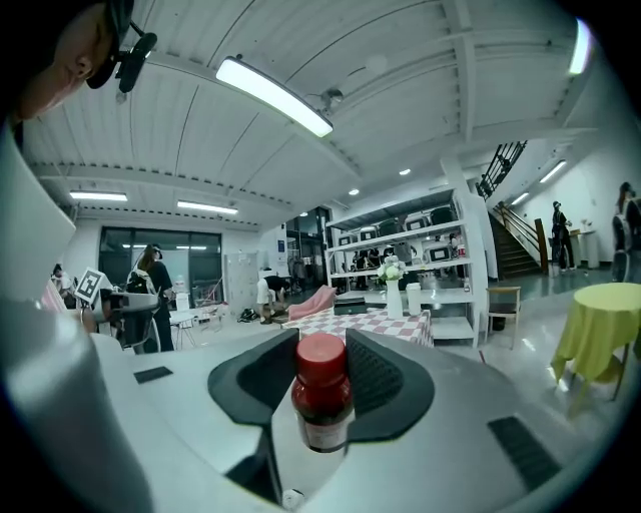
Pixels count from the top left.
[INFO] the spot at pixel [233, 304] farther than the spot at pixel [330, 250] by: 1.4 m
[INFO] the spot at pixel [409, 161] distance from lens: 2.1 m
[INFO] camera range to the spot at pixel [401, 155]: 2.1 m
[INFO] the spot at pixel [387, 154] distance from the spot at pixel [366, 222]: 1.3 m
